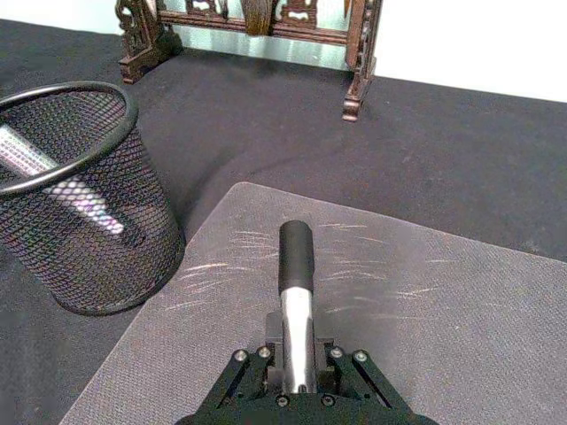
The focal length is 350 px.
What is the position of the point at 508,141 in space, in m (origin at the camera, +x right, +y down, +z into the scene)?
(0.193, -0.061, 0.294)

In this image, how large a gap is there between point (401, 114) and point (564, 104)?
0.512ft

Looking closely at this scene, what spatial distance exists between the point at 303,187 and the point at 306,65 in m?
0.21

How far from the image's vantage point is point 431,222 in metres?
0.23

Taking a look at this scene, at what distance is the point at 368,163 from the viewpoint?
0.28 metres

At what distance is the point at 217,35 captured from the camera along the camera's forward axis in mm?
434

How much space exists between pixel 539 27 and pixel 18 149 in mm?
398

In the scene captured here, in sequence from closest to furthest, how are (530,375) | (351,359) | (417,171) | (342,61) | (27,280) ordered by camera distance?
1. (351,359)
2. (530,375)
3. (27,280)
4. (417,171)
5. (342,61)

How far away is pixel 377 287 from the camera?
0.20 meters

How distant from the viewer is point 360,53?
11.57 inches

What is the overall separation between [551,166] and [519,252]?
10.2 cm

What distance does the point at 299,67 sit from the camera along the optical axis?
0.40 metres

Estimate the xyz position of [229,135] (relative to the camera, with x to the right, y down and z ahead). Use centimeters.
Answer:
(-4.6, -6.8, 31.1)

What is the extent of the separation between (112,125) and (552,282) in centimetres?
26.8

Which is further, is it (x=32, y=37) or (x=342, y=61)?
(x=32, y=37)

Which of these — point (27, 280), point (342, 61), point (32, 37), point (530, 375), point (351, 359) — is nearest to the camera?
point (351, 359)

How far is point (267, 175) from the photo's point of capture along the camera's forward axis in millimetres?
272

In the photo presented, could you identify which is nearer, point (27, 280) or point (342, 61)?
point (27, 280)

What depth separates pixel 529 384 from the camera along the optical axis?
0.16 meters

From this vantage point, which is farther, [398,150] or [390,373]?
[398,150]

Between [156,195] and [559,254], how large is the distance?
24.3 cm

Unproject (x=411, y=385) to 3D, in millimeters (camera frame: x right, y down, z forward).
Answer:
(62, 83, 165)

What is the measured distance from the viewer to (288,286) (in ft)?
0.52
